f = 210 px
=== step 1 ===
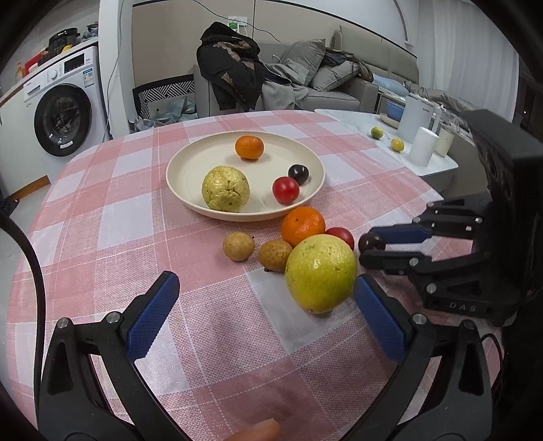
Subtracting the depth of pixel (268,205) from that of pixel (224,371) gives -119 mm.
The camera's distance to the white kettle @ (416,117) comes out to 661 mm.
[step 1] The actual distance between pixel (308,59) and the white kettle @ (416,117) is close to 951 mm.
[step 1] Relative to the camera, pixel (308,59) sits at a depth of 1200 mm.
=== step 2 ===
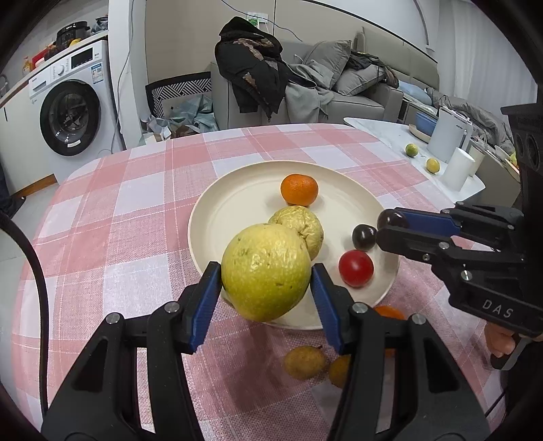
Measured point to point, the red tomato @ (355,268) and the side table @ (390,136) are 814 mm apart.
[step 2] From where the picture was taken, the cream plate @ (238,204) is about 220 mm away.
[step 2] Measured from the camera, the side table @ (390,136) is 717 mm away.
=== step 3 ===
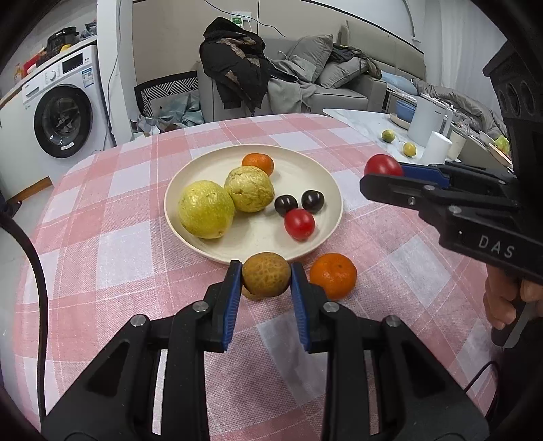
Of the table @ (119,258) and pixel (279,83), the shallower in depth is the table @ (119,258).
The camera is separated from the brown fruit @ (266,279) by 108 mm.
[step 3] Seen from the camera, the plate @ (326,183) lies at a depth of 247 mm.
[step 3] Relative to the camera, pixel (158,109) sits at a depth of 1401 mm.
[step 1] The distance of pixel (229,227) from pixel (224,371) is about 134 mm.
